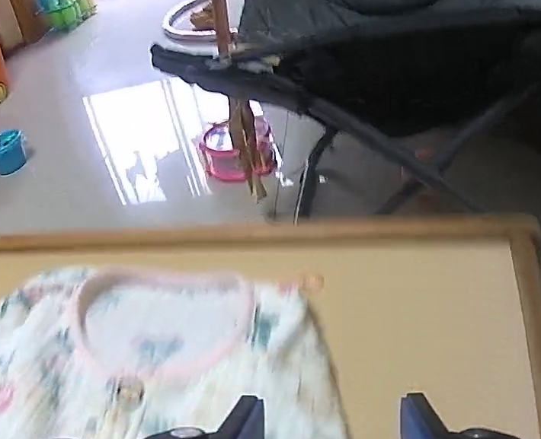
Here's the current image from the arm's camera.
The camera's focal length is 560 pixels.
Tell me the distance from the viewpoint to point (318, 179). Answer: 127.3 cm
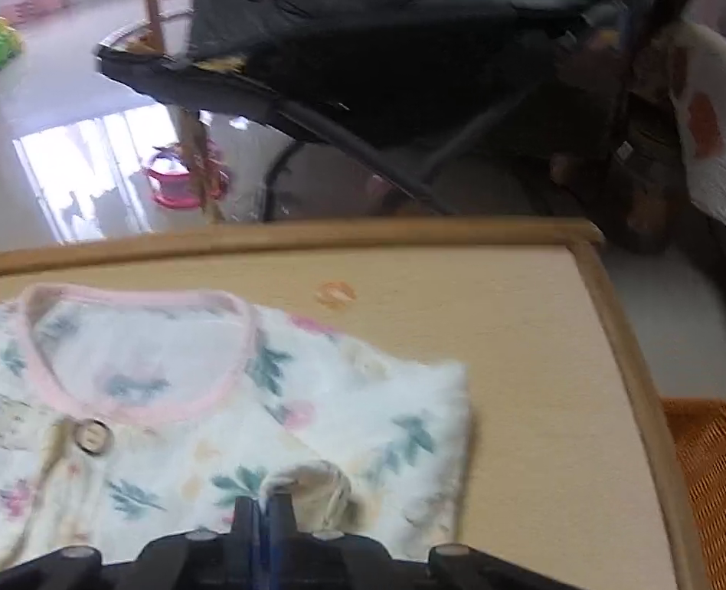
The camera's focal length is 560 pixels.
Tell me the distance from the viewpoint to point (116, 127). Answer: 153.1 cm
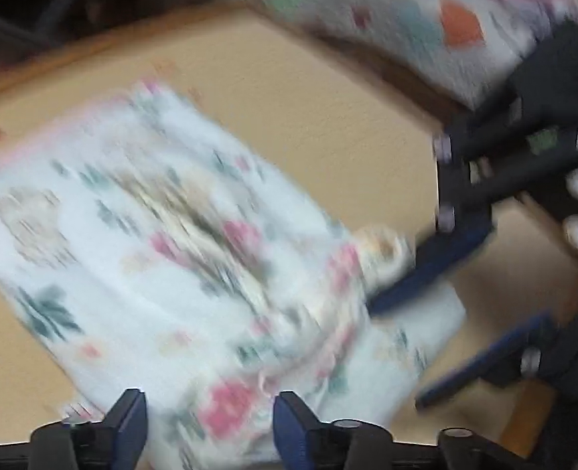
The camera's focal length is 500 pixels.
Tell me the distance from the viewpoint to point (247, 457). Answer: 16.5 cm
